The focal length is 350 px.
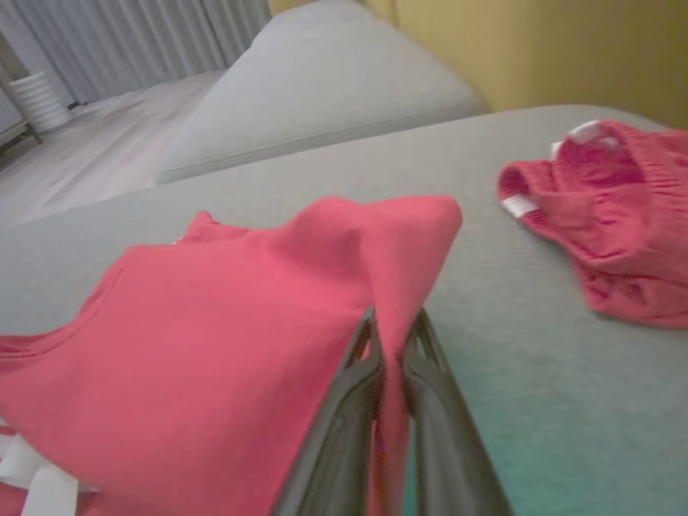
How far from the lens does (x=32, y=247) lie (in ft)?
1.129

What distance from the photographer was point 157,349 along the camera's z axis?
14.8 cm

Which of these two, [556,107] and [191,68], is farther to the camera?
[191,68]

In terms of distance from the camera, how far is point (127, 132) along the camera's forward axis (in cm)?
226.2

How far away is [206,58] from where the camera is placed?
330.8 centimetres

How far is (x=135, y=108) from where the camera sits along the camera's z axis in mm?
2796

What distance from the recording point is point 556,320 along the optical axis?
157mm

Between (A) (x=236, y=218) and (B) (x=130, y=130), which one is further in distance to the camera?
(B) (x=130, y=130)

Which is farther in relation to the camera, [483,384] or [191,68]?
[191,68]

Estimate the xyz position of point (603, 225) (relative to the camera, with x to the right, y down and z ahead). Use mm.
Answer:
(132, -17, 166)

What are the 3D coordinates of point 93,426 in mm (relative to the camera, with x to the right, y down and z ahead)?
(-88, 59, 128)

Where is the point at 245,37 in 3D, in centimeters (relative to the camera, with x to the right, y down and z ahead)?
(-81.7, -185.3, 322.0)

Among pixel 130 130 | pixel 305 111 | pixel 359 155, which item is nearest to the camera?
pixel 359 155

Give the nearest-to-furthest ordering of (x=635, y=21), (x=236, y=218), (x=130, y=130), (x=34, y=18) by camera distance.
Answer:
(x=236, y=218)
(x=635, y=21)
(x=130, y=130)
(x=34, y=18)

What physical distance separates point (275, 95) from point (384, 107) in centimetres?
21.1

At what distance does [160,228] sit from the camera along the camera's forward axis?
30.5cm

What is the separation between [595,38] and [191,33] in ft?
11.620

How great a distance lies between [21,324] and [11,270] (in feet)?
0.324

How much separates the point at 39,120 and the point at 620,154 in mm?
3536

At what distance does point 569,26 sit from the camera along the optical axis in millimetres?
424

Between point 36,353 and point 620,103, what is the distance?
66.4 cm

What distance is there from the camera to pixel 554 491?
11.0 centimetres

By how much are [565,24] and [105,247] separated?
55.6cm
